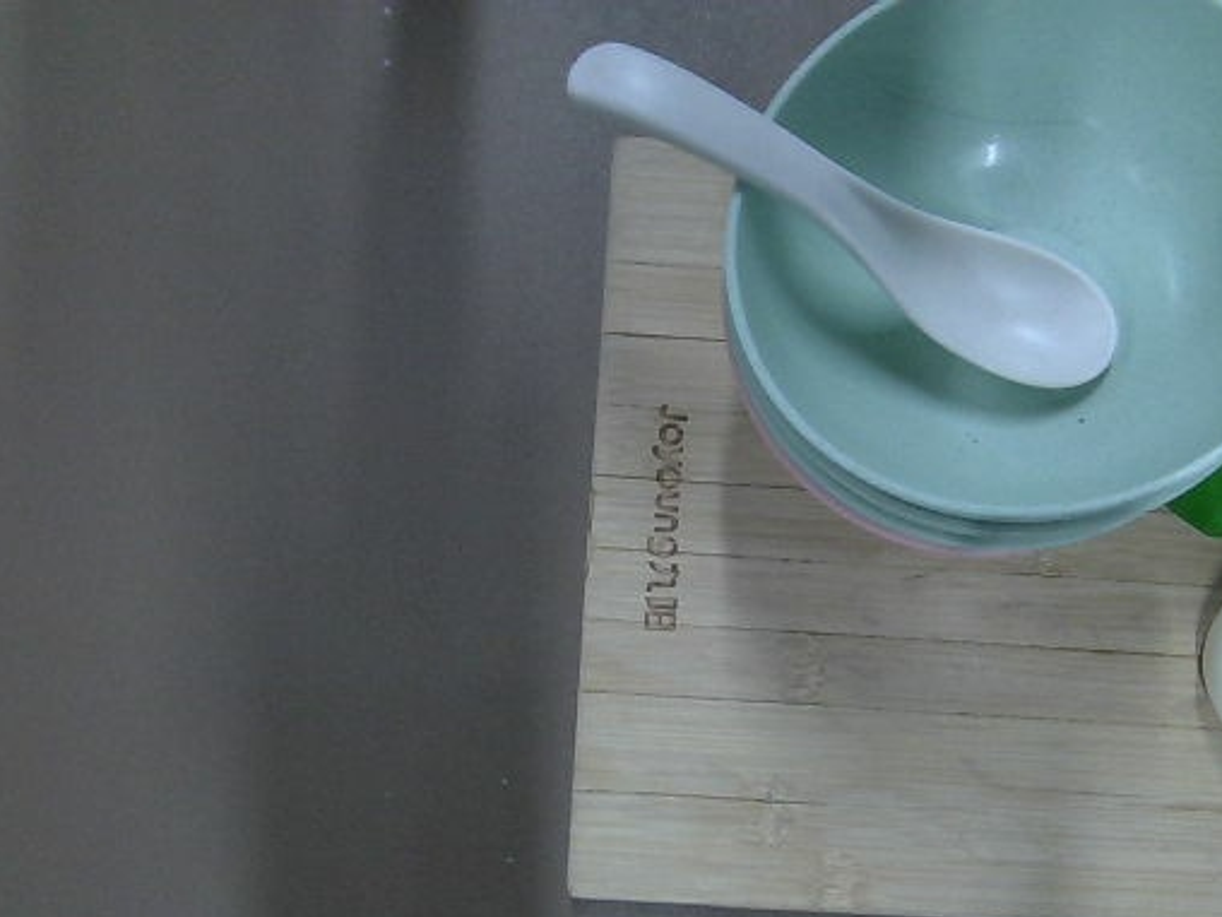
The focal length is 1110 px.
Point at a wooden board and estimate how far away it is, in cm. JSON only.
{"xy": [869, 728], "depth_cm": 35.2}
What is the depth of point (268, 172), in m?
0.36
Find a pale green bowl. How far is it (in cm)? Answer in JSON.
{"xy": [1148, 138], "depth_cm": 28.0}
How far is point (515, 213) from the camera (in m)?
0.36
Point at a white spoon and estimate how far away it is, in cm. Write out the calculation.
Position in the image: (987, 294)
Opposite edges: (569, 85), (1110, 358)
Size in the image = sqrt((1110 - 569)^2 + (358 - 85)^2) = 606 px
Real size ≈ 15.1 cm
Distance from the camera = focal length * real size / size in the image = 1110 * 15.1 / 606 = 27.7 cm
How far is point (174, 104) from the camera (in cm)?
36.3
